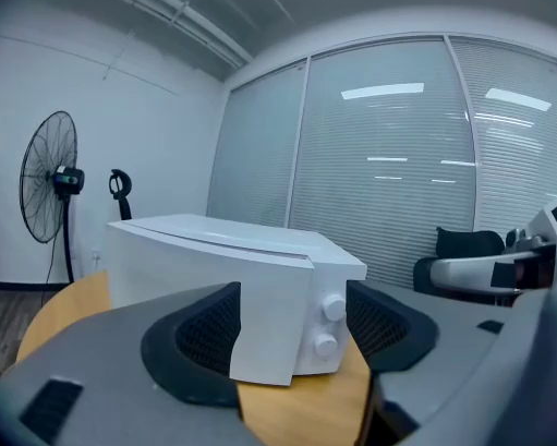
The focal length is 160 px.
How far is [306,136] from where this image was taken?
1041 mm

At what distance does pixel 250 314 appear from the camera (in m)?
0.22

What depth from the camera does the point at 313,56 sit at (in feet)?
3.15

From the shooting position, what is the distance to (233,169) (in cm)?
148.9

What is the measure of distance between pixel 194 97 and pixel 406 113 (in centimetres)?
210.7

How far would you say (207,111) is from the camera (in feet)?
5.46

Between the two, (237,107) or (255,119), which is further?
(237,107)

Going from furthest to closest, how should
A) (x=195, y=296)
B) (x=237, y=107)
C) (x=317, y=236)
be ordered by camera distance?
(x=237, y=107) > (x=317, y=236) > (x=195, y=296)

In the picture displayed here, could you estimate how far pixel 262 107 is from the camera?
1295 millimetres

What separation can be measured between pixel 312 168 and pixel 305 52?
1.15m

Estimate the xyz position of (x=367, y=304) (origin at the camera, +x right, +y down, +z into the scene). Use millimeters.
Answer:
(43, 42, 72)

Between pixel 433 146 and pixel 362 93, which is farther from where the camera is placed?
pixel 362 93

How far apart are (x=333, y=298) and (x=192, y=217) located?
421 millimetres

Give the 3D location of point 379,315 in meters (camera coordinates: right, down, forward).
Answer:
(0.044, 0.044, 0.063)

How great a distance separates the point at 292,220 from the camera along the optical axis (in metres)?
1.12

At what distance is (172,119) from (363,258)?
2.14m

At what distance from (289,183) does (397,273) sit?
2.847 ft

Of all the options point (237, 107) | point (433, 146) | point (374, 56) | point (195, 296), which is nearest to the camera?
point (195, 296)

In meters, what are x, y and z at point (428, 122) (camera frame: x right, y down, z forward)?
(0.816, -0.529, 0.580)

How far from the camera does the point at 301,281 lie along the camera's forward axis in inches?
8.50

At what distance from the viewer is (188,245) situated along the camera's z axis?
22.0 centimetres

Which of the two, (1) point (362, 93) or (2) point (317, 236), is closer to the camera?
(2) point (317, 236)

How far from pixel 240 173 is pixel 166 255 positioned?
1.33m
